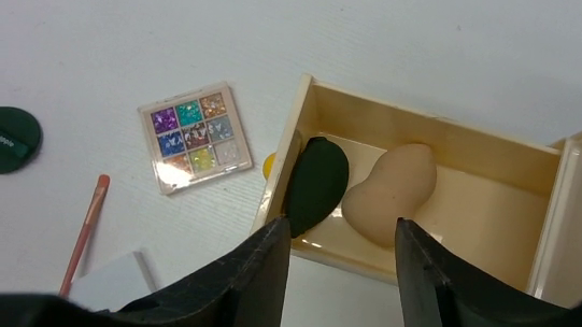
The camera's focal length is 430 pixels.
> If you pull the orange-toned eyeshadow palette at (195, 134) toward the centre of the photo, on which side of it are you, left or right?
right
> To guard the orange-toned eyeshadow palette at (195, 134) against a sideways collision with the dark green round disc at (19, 129), on which side of the orange-toned eyeshadow palette at (195, 134) should a bumper go, right or left?
left
